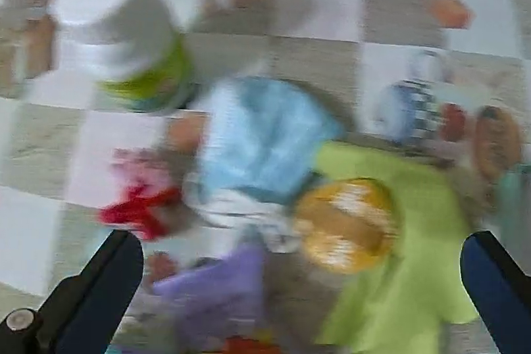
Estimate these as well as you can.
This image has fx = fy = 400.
Judging by the photo, is the red bow more to the left or more to the right than the round yellow tin at pixel (345, 218)? Answer: Left
Does the red bow need to move down or up in the image so that it reaches the light-blue face mask? Answer: Up
Toward the red bow, does the purple packet need to move up or down in the image? Answer: Up
Given that the light-blue face mask won't move, must the lime-green cloth at pixel (405, 302) go left or right to reach it? Answer: Left
